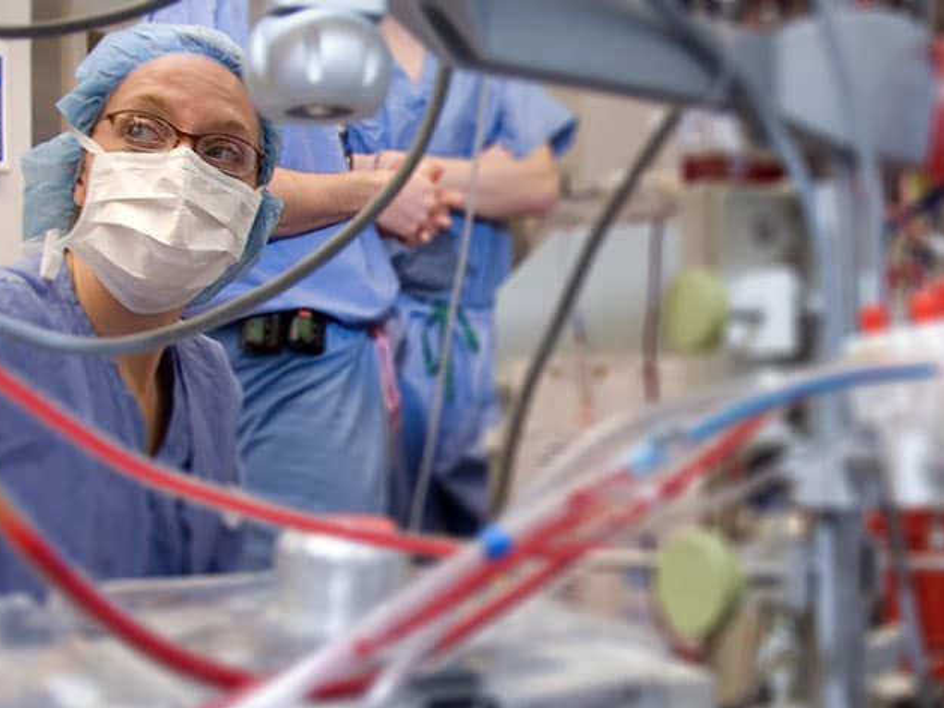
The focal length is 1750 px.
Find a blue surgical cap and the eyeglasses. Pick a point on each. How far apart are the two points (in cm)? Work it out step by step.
Blue surgical cap: at (89, 104), depth ≈ 131.0 cm
Eyeglasses: at (170, 136), depth ≈ 133.5 cm
Offset in the image plane ≈ 6.0 cm
Depth offset = 133.5 - 131.0 = 2.5 cm
Straight-line distance = sqrt(offset in the image plane^2 + depth offset^2) = sqrt(6.0^2 + 2.5^2) = 6.5 cm
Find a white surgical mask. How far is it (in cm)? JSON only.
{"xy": [157, 227], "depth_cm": 132.7}
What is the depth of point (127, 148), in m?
1.323
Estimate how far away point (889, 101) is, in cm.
190.0
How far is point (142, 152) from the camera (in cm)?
132.6
